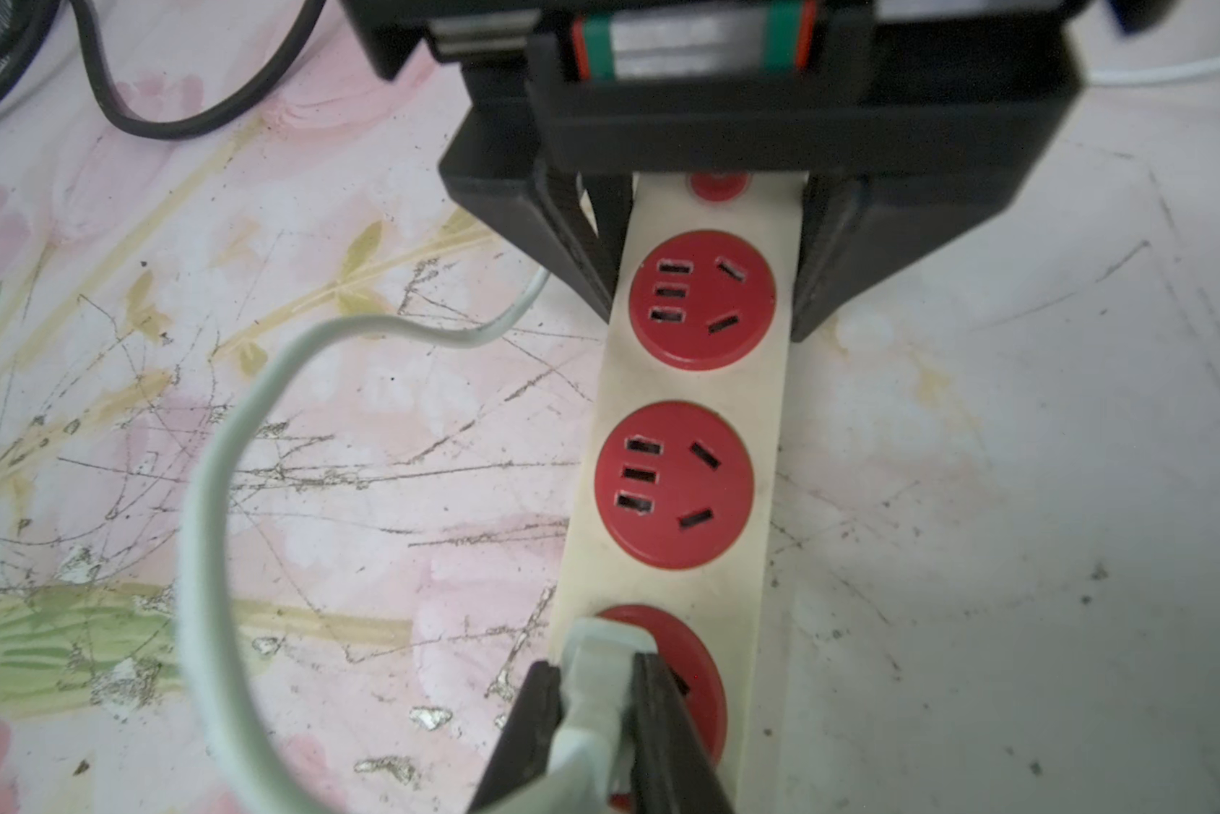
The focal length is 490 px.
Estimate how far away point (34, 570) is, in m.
0.197
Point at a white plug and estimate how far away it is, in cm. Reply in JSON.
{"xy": [604, 644], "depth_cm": 9.7}
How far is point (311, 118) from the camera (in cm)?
23.5
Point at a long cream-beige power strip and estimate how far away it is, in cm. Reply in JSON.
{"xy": [709, 596], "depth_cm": 11.1}
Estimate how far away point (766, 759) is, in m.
0.124
